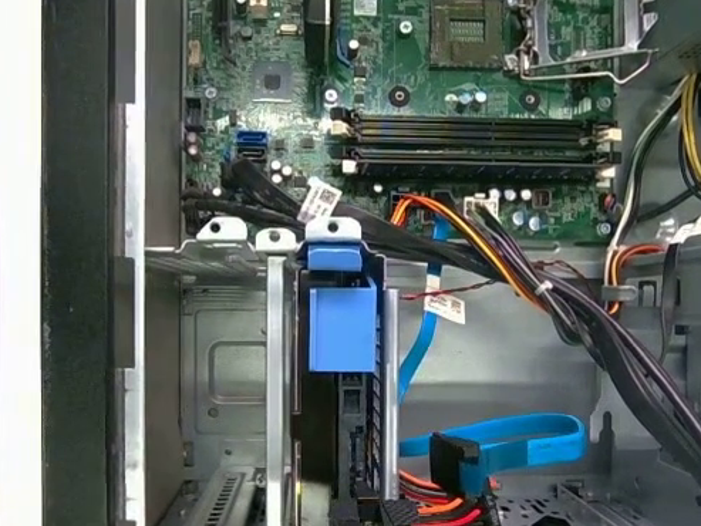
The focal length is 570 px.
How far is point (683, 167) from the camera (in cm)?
30.4
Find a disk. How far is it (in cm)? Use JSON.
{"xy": [340, 333], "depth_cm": 17.6}
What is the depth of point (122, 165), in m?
0.16
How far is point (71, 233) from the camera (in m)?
0.16
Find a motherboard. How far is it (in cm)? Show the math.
Position in the image: (450, 46)
Opposite edges: (184, 102), (614, 102)
Apparent span = 614 − 184 = 430 px
Real span ≈ 24.4 cm
Distance from the camera = focal length × real span / apparent span = 570 × 24.4 / 430 = 32.3 cm
